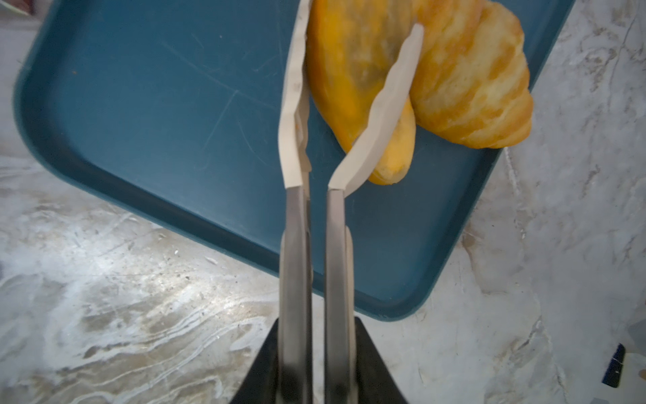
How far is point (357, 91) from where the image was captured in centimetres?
11.0

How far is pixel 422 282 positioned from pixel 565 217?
0.172m

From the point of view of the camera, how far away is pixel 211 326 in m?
0.154

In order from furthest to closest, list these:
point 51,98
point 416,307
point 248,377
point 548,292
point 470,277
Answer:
point 548,292
point 470,277
point 416,307
point 51,98
point 248,377

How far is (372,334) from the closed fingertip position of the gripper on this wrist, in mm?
114

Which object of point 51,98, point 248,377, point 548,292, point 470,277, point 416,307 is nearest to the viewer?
point 248,377

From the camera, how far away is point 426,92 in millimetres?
134

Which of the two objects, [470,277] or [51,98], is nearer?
[51,98]

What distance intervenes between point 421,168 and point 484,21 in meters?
0.084

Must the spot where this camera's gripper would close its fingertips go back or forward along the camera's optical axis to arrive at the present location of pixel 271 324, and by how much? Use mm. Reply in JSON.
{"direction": "forward", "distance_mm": 69}

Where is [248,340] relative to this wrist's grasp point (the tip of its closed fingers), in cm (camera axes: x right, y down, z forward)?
(-4.8, 4.3, 6.7)

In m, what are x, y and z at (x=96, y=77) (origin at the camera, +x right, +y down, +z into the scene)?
(-0.118, -0.061, 0.121)

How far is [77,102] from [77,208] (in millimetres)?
54

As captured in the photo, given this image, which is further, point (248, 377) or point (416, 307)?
point (416, 307)

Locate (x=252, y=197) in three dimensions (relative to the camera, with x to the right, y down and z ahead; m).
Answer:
(-0.042, -0.001, 0.145)

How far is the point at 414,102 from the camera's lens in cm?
14.1

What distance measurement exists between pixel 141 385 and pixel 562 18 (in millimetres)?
397

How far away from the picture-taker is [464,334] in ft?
0.683

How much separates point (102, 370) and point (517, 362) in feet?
1.162

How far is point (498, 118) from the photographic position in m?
0.138

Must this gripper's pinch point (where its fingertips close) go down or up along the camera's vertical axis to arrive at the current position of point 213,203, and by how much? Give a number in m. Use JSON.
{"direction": "up", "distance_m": 0.048}

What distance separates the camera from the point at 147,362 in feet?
0.482

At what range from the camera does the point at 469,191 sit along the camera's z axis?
7.13 inches

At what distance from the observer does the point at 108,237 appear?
134 mm

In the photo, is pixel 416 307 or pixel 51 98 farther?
pixel 416 307

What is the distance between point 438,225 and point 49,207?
254mm

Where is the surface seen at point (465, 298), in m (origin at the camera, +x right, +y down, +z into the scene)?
(0.133, 0.082, 0.204)
